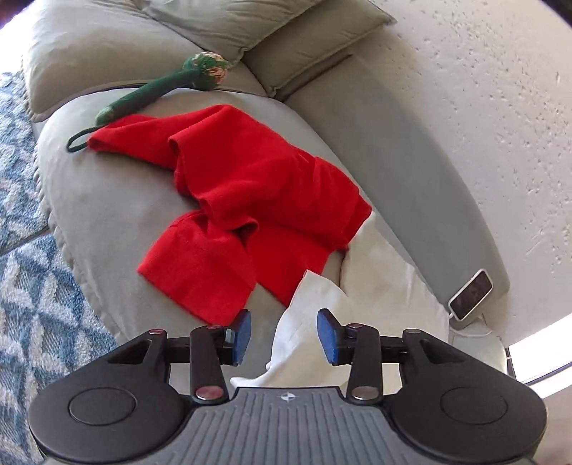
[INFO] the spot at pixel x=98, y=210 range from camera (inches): 6.9
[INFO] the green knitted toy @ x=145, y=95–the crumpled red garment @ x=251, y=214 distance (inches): 8.0
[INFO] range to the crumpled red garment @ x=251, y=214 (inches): 8.9
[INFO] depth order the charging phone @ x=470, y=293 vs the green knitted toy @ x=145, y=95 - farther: charging phone
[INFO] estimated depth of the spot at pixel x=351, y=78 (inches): 24.3
